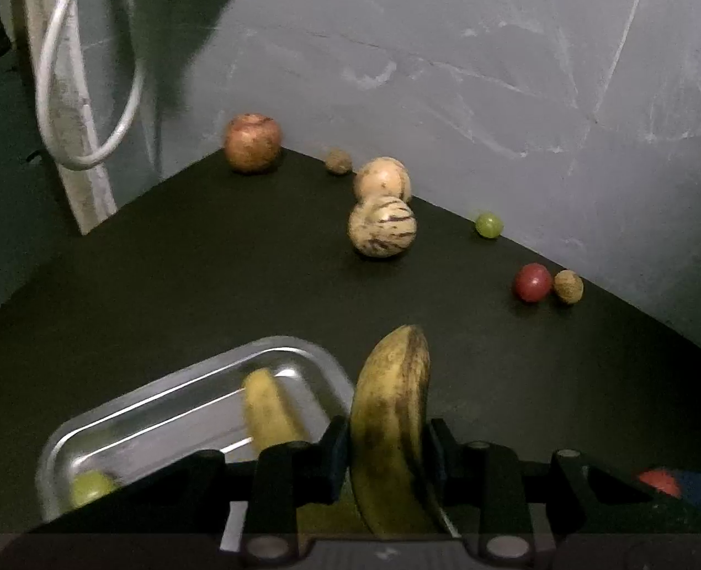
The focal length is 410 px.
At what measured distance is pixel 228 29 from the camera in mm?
393

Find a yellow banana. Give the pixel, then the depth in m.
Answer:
(267,410), 0.197 m

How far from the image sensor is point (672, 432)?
9.10 inches

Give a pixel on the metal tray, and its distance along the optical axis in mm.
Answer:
(174,386), 220 mm

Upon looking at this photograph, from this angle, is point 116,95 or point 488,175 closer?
point 488,175

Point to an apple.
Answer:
[251,142]

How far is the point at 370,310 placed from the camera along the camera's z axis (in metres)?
0.294

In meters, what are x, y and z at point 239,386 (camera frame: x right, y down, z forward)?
(-0.069, 0.061, 0.239)

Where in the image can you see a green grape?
[89,484]

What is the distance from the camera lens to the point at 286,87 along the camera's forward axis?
16.07 inches

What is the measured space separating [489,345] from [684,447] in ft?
0.623

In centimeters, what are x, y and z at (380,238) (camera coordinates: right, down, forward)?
(2.2, -3.5, 30.2)

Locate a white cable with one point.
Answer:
[43,84]

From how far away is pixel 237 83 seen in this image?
1.433ft

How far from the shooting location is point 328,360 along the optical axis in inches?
9.55

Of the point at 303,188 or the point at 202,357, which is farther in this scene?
the point at 303,188

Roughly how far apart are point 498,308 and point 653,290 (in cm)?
17.2

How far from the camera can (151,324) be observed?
268mm

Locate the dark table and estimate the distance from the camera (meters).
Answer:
(218, 288), 0.297 meters

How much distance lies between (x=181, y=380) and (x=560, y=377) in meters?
0.258

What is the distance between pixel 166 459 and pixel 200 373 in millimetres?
55

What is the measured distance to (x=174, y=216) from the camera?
0.355 meters

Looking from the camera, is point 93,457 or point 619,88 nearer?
point 93,457
